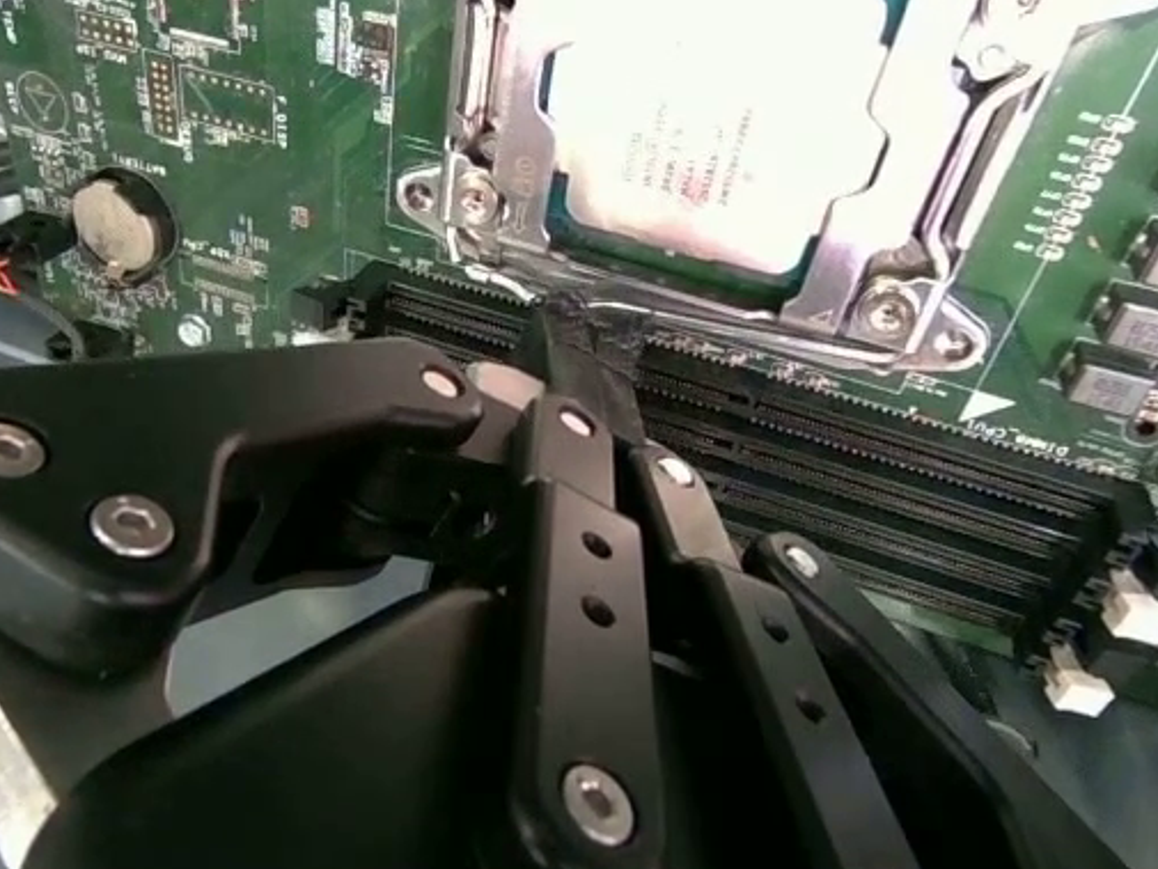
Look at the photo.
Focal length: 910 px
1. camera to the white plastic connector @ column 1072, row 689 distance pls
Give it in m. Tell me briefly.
Somewhere near 0.153 metres.
